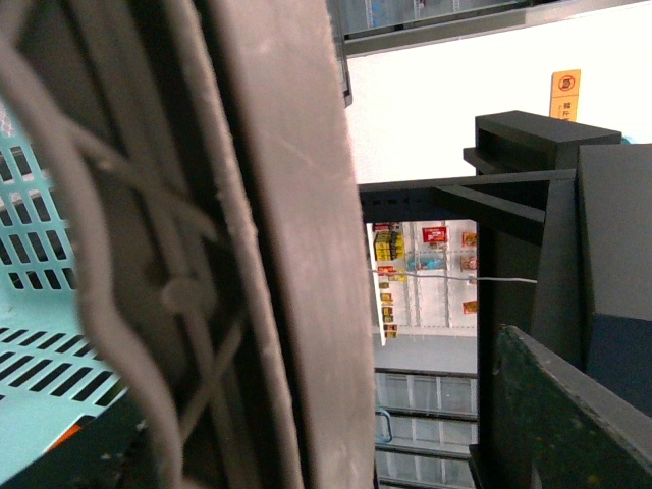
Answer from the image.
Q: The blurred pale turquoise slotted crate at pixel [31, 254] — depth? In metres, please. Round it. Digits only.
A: 0.29
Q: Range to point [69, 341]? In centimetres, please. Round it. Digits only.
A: 28
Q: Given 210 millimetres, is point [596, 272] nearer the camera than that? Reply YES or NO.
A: NO
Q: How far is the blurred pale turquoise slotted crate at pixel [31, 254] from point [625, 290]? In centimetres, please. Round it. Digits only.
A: 40
